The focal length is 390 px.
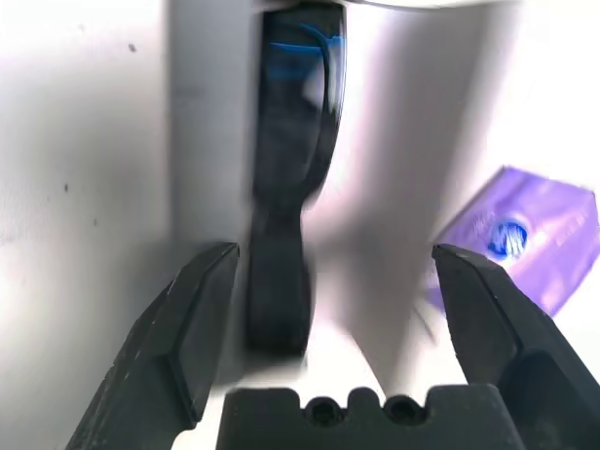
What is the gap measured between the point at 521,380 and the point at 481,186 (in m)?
0.212

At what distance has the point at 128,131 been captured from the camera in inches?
4.77

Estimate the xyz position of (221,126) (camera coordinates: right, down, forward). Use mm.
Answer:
(-28, -35, 137)

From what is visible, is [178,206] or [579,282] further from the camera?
[579,282]

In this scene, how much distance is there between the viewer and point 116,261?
0.136 meters

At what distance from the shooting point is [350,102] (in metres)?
0.167

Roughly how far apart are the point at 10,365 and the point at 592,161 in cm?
46.7

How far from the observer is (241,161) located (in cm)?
14.6

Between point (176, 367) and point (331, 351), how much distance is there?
17.5 centimetres

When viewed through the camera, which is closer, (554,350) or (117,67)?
(554,350)

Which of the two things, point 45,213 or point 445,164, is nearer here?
point 45,213

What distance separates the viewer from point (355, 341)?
251 mm

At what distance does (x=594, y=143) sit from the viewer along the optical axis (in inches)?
14.06

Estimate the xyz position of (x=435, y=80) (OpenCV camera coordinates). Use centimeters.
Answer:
(6.9, -7.4, 19.6)

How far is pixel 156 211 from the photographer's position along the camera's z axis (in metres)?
0.138

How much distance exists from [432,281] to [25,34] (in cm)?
22.8

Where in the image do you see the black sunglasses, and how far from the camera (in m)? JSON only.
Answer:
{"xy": [291, 139], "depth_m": 0.130}

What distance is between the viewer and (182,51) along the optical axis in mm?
121
